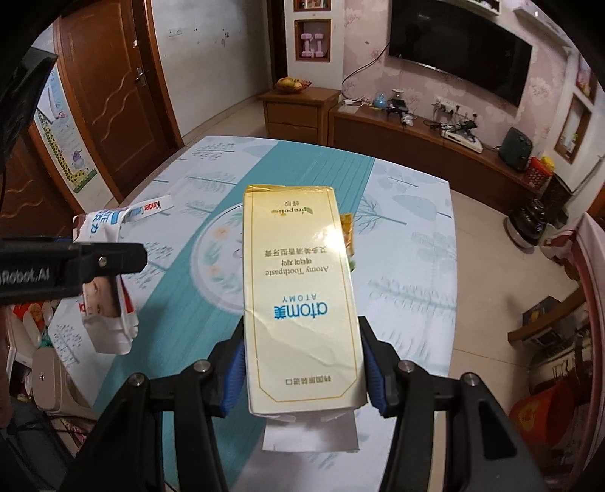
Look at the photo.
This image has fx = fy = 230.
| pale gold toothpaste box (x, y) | x=299, y=295 |
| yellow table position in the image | no yellow table visible |
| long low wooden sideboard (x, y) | x=416, y=140 |
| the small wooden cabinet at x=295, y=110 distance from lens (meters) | 1.3 |
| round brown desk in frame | no |
